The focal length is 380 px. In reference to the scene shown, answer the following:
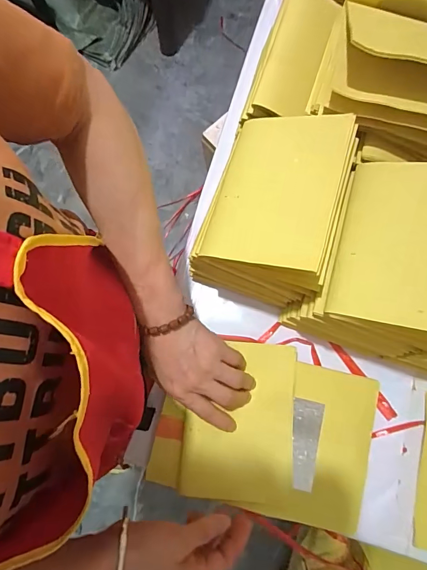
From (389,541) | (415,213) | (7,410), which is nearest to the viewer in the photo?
(7,410)

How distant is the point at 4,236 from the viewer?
0.572ft

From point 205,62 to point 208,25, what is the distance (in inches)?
11.21

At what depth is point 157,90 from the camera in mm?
1586

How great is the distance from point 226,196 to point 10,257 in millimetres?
231

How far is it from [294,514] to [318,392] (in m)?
0.124

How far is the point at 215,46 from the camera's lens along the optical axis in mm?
1526

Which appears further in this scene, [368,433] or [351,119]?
[368,433]

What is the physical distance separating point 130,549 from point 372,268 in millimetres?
316

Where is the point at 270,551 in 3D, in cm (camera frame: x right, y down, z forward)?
(17.4, 81.3, 116.1)

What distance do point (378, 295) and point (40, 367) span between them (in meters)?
0.269

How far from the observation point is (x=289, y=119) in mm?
372

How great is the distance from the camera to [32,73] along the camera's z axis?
0.745ft

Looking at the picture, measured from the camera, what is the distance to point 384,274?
33.3 cm

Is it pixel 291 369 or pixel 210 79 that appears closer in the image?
pixel 291 369

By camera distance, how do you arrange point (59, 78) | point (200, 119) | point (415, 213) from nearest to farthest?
point (59, 78) < point (415, 213) < point (200, 119)

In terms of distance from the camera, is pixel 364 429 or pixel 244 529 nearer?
pixel 244 529

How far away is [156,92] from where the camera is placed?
158.2 centimetres

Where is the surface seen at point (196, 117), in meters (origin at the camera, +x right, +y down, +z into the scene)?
(-0.068, -0.678, 1.513)

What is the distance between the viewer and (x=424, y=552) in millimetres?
405

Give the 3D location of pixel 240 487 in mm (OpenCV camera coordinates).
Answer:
(28, 208, 390)

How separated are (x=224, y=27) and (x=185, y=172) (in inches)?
27.57

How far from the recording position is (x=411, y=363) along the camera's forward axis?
421 mm
